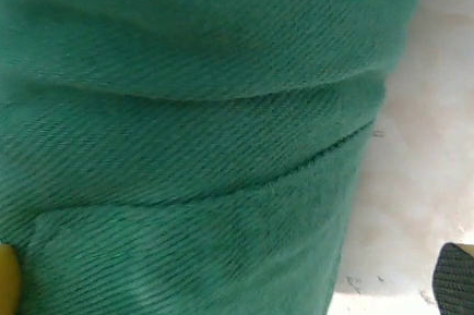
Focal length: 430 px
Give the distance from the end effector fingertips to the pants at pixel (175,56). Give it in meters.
0.047 m.
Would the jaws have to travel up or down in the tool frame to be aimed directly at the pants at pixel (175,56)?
Up.
